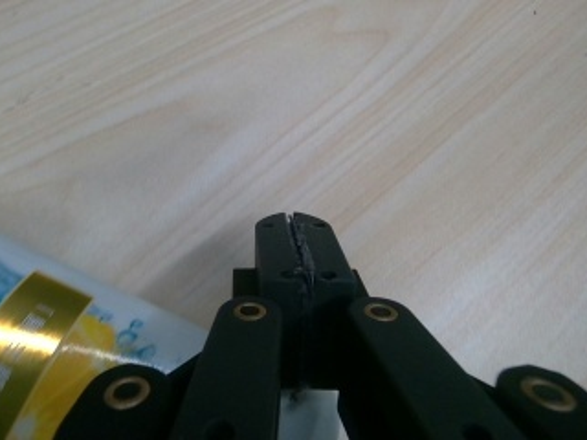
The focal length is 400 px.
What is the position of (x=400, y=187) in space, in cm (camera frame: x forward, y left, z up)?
(14.1, -3.6, 1.1)

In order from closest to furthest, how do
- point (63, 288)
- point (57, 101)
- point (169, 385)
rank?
point (169, 385) < point (63, 288) < point (57, 101)

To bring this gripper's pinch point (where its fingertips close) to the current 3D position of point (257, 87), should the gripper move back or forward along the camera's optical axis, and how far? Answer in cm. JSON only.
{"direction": "forward", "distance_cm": 2.8}

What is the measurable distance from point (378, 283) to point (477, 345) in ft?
0.12

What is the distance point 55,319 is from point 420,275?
0.349 ft

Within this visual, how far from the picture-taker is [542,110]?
6.63 inches

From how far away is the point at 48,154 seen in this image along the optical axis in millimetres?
116

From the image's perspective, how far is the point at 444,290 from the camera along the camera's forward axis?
0.13 metres

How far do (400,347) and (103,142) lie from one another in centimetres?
10.7

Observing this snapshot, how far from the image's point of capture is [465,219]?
143 millimetres

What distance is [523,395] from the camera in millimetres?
58

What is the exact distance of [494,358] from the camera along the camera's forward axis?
12.9 centimetres

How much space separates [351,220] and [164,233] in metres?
0.06

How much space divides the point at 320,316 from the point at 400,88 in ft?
0.36

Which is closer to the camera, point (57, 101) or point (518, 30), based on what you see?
point (57, 101)

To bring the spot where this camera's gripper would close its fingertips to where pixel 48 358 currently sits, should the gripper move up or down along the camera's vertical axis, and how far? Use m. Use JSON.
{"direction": "down", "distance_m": 0.023}

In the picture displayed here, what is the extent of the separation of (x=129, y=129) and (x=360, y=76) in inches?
3.43

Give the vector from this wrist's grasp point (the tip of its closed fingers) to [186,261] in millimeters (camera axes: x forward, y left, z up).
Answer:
(2, 30, -5)

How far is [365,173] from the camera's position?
14.0 centimetres

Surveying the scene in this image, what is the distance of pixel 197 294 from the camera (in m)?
0.11

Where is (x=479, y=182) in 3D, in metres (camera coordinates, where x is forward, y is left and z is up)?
(0.149, -0.066, 0.013)

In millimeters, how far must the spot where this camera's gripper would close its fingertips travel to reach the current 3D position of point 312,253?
29

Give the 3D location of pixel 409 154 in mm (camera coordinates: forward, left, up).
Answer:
(147, -41, 23)

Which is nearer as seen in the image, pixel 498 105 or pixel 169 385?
pixel 169 385

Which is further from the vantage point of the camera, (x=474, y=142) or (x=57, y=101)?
(x=474, y=142)

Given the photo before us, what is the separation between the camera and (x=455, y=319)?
13.0 cm

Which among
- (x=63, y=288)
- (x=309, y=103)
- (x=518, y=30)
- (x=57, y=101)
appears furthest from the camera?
(x=518, y=30)
